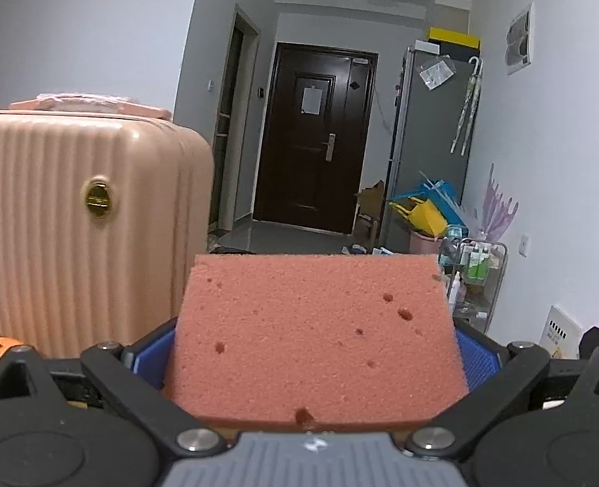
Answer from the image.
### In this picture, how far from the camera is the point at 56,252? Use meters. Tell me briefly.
Close to 0.291 meters.

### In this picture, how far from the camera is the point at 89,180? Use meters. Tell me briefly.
Close to 0.273 meters.

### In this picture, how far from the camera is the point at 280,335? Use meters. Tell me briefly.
Close to 0.129 meters.

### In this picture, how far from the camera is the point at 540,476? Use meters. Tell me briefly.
Close to 0.045 meters.

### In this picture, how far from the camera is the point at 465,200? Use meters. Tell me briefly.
Close to 2.655 meters.

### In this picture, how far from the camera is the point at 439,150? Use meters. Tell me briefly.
Close to 2.713 meters.

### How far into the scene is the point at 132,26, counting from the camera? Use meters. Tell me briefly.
About 2.345 meters.

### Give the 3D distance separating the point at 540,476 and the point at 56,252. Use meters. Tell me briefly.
I'd say 0.343 meters.

